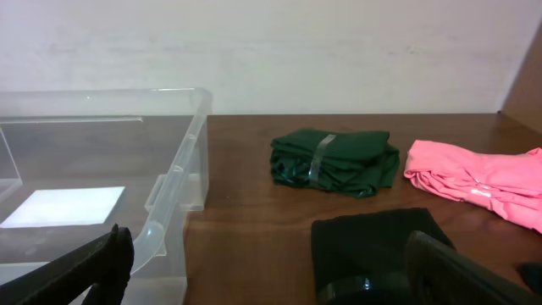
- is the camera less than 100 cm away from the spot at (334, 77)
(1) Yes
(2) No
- (1)
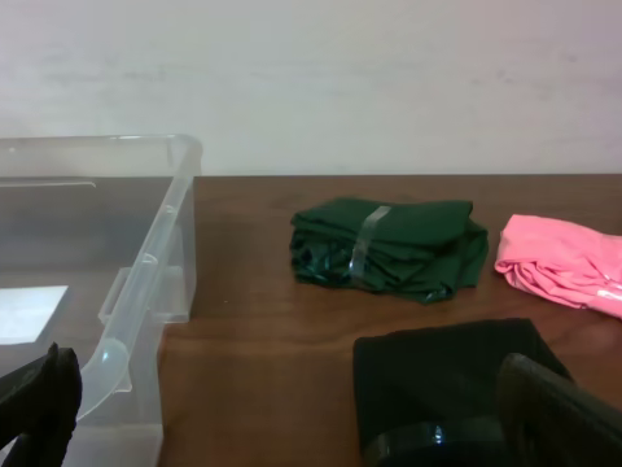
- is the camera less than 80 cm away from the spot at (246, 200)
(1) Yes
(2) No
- (1)
